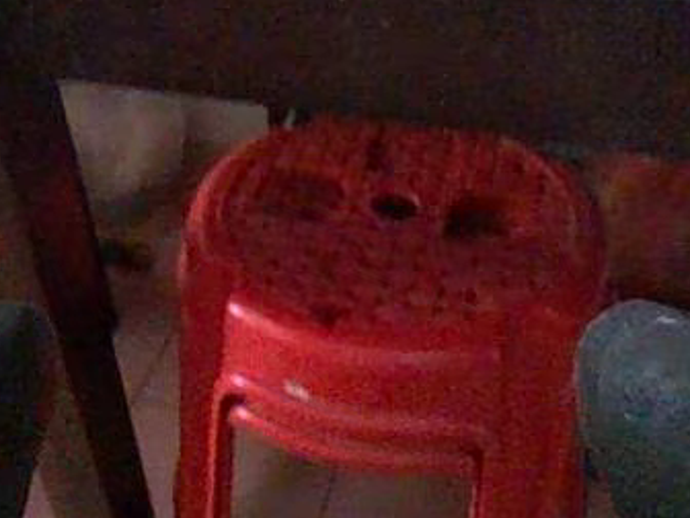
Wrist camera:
- What is the depth value of the point at <393, 77>?
- 13.5 in.
- how far is the red stool at <376, 405> from the point at <672, 348> in real life
- 16.4 in.
- Ranking the point at <682, 183> and the red stool at <376, 405> by distance from the camera, which comes out farther?
- The point at <682, 183>.
- How much distance separates the camera from the point at <7, 292>?
- 19.5 in.
- Work out how far the point at <395, 194> is from the camera's viewpoint.
- 23.3 in.
- The point at <7, 292> is how far from the point at <393, 77>?
- 11.2 in.
- Need depth of the point at <672, 348> from the camera.
- 3.5 in.
- From the camera, how far is the point at <561, 140>?
- 13.7 in.
